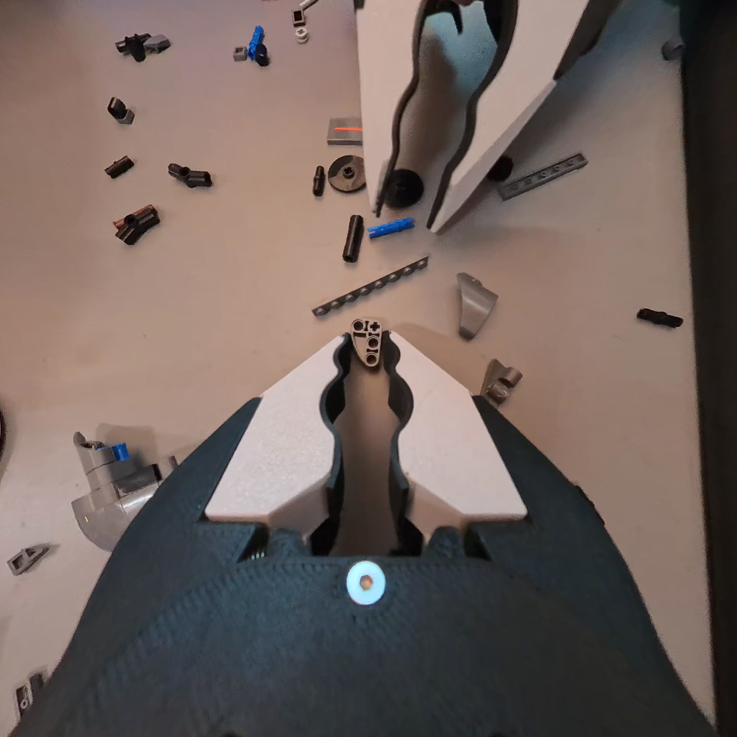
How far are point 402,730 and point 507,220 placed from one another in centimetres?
18.9

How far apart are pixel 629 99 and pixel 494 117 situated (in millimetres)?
126

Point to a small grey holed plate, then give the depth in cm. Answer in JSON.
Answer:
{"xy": [367, 342], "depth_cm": 15.0}

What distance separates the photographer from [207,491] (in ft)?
0.221

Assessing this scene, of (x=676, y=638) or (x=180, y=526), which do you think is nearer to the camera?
(x=180, y=526)

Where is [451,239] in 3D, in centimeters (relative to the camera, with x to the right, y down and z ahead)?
(4.4, -6.8, 16.4)

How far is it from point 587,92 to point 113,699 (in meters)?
0.288

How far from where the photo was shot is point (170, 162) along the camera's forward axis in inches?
7.46

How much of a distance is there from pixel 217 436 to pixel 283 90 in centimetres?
22.4

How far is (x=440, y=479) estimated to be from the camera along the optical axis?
70mm

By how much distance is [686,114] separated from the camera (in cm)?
16.6

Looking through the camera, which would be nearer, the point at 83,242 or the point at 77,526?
the point at 77,526

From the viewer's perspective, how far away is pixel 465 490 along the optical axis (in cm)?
6.8

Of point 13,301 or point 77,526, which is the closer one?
point 77,526

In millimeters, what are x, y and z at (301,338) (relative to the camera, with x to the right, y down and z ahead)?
(-35, -15, 159)

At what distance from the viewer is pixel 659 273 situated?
151 mm

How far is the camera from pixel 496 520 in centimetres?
6.2

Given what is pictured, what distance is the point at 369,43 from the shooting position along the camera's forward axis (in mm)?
110
